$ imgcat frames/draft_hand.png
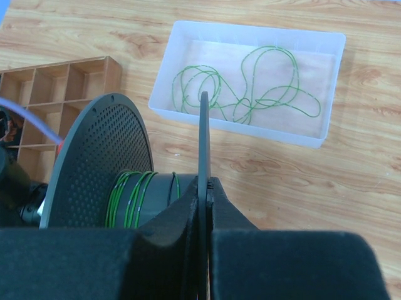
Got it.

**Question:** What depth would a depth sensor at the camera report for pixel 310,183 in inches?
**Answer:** 16.2 inches

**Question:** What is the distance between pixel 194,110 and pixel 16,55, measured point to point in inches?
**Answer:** 19.4 inches

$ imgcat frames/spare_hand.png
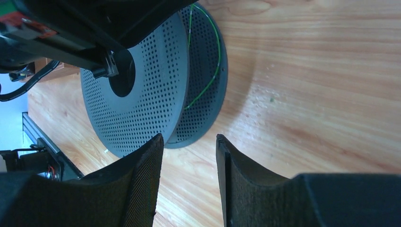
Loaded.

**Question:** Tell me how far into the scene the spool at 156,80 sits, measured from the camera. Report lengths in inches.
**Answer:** 7.4 inches

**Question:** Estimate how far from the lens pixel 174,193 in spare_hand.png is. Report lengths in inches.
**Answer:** 11.2 inches

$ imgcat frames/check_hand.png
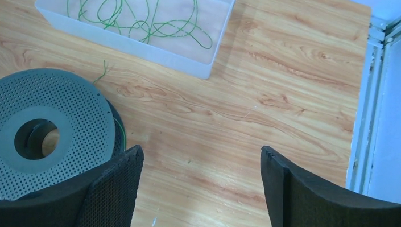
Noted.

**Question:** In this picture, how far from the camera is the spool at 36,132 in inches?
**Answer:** 14.2 inches

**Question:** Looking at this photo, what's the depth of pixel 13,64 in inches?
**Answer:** 16.6 inches

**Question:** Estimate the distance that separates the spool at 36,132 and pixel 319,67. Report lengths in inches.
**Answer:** 19.3 inches

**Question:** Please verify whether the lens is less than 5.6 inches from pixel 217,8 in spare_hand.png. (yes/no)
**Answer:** no

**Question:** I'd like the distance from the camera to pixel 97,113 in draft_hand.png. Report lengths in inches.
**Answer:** 6.0 inches

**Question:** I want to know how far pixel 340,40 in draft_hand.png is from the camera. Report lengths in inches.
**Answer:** 15.7 inches

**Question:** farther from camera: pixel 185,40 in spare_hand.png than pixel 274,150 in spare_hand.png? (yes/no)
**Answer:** no

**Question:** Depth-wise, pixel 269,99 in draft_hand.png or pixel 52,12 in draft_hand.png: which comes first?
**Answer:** pixel 269,99 in draft_hand.png

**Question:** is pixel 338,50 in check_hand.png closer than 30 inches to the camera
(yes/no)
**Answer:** yes

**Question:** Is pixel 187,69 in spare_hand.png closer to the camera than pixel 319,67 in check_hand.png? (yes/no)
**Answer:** yes

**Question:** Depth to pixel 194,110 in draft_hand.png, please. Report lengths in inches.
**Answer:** 19.4 inches

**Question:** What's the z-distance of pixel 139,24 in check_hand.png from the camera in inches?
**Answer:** 17.7 inches

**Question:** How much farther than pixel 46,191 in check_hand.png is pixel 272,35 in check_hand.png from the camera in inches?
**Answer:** 15.3 inches

